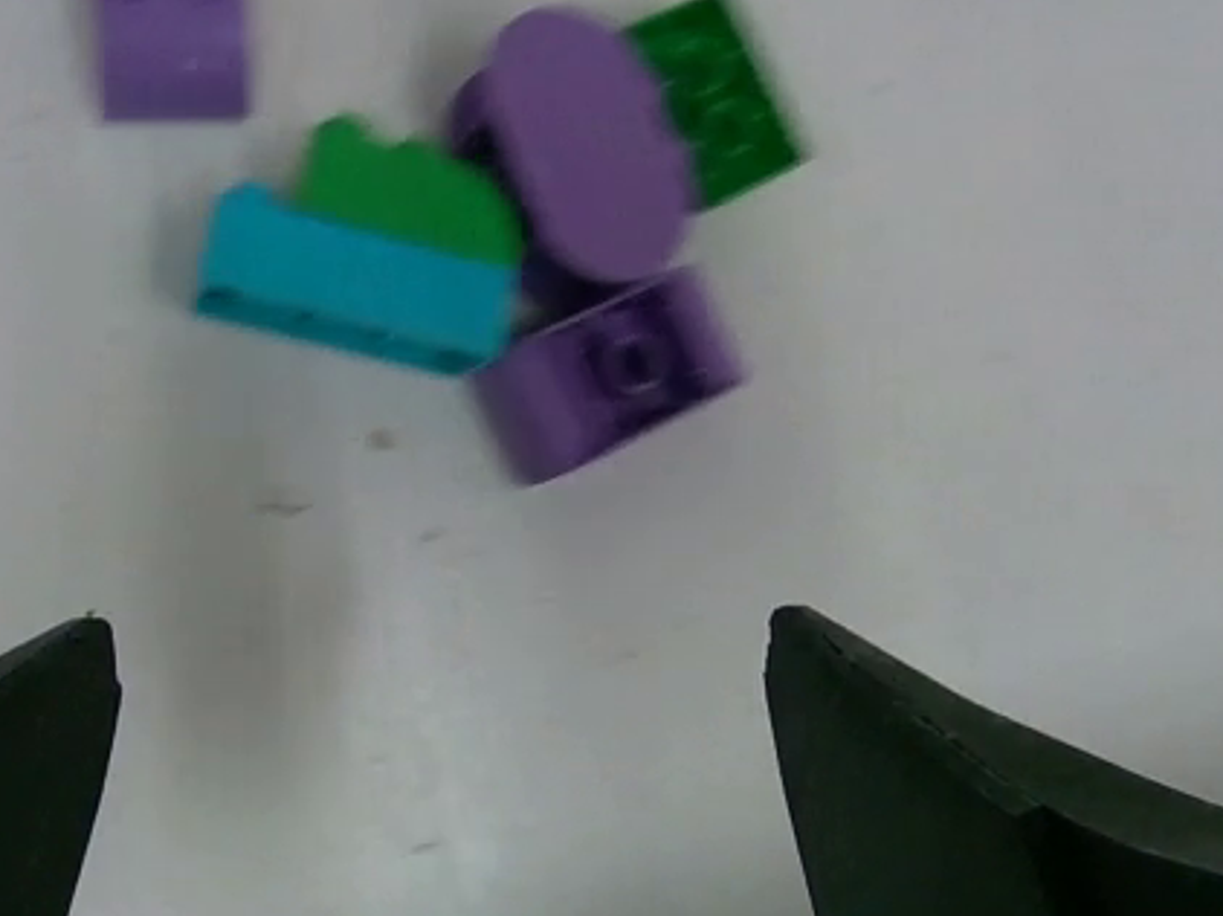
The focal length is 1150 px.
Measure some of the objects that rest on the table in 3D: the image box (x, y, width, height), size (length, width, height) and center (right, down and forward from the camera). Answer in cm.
- teal toy block: [197, 183, 319, 191], [6.2, 2.4, 3.2], [-5.6, -3.5, 24.3] cm
- purple toy block: [475, 267, 270, 217], [5.8, 3.1, 2.3], [-0.3, -1.9, 27.1] cm

